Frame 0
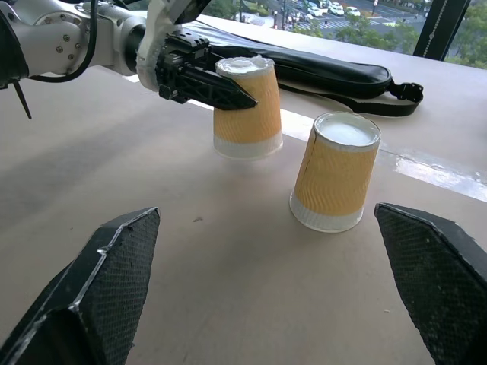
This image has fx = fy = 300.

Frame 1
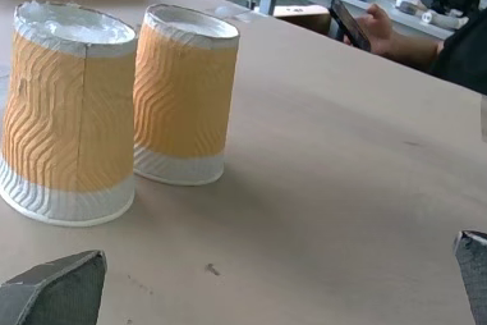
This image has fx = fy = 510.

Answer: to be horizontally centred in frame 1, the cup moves right.
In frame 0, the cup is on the right.
